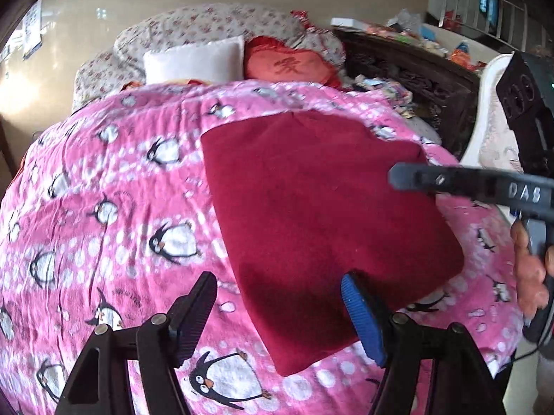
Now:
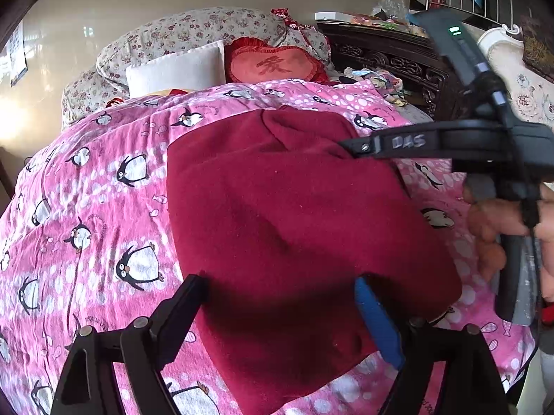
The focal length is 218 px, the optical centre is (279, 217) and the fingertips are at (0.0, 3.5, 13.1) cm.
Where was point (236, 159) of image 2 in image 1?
[272, 154]
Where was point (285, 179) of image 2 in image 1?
[318, 176]
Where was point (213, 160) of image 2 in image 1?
[251, 152]
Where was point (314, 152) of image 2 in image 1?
[340, 154]
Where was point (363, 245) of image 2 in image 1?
[381, 233]
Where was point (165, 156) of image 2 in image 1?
[198, 142]
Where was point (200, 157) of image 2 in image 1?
[238, 148]
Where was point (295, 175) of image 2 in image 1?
[325, 173]
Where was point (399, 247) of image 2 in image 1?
[410, 235]
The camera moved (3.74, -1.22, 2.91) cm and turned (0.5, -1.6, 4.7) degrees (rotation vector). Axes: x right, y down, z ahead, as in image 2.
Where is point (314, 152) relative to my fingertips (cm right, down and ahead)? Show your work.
In image 1: (340, 154)
Lens distortion: too large to triangulate
Estimated depth ~ 16.3 cm
Right of the camera ~ 2.8 cm
Down from the camera ~ -5.1 cm
Offset = (right, down, depth) - fingertips = (2.8, -5.1, 16.3) - (0.0, 3.5, 13.1) = (2.8, -8.6, 3.2) cm
Would the fingertips close on that exact spot? no
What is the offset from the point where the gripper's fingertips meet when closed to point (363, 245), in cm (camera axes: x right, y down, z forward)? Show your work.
In image 1: (381, 233)
Lens distortion: too large to triangulate
Estimated depth ~ 11.9 cm
Right of the camera ~ 4.9 cm
Down from the camera ~ 1.7 cm
Offset = (right, down, depth) - fingertips = (4.9, 1.7, 11.9) - (0.0, 3.5, 13.1) = (4.9, -1.8, -1.2) cm
Would the fingertips close on that exact spot? no
